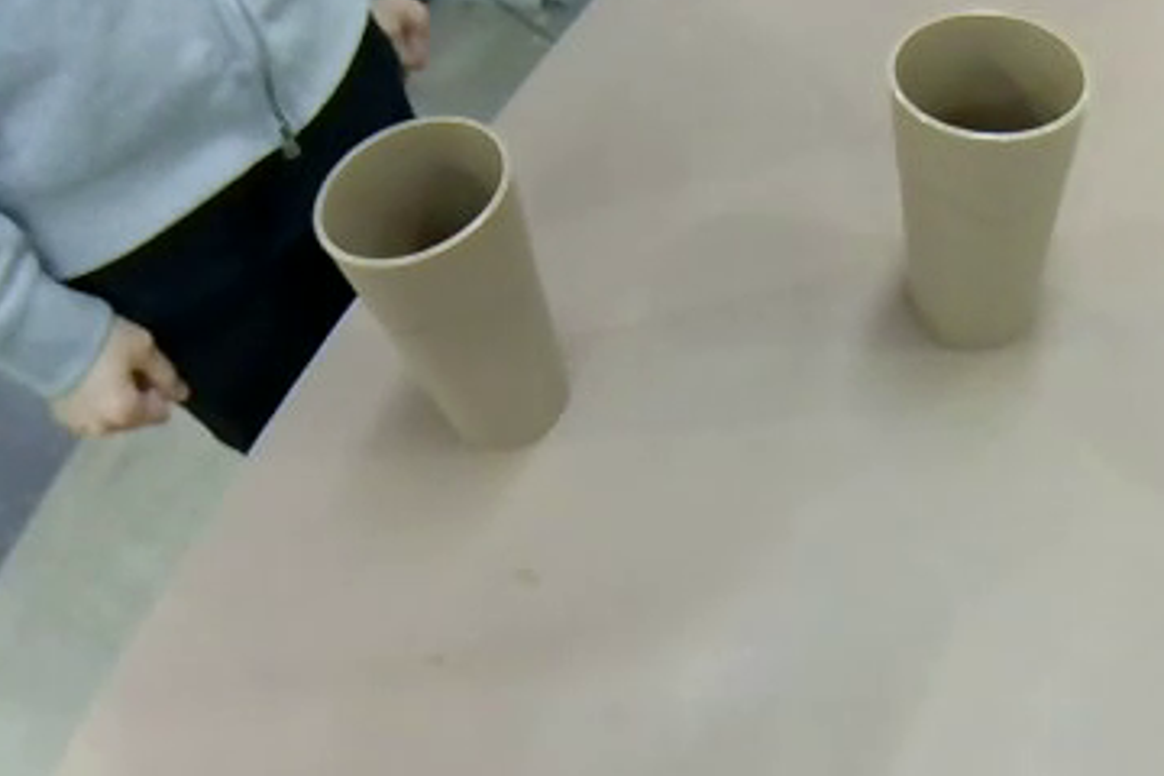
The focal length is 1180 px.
<question>Determine the physical width of the cup seen at (476, 366). Answer in a sentence.</question>
<answer>The width across the cup seen at (476, 366) works out to 7.4 cm.</answer>
